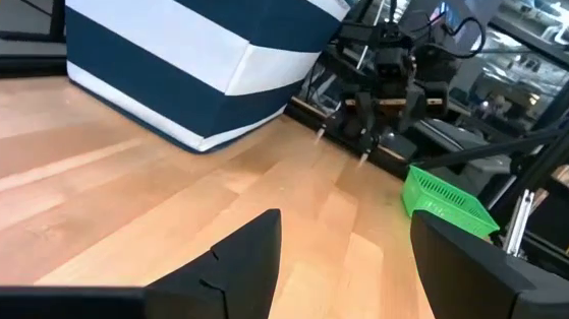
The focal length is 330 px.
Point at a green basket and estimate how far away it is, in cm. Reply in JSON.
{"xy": [427, 200], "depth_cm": 54.6}
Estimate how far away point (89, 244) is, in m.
0.225
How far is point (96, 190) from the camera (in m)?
0.272
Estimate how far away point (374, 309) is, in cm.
30.8
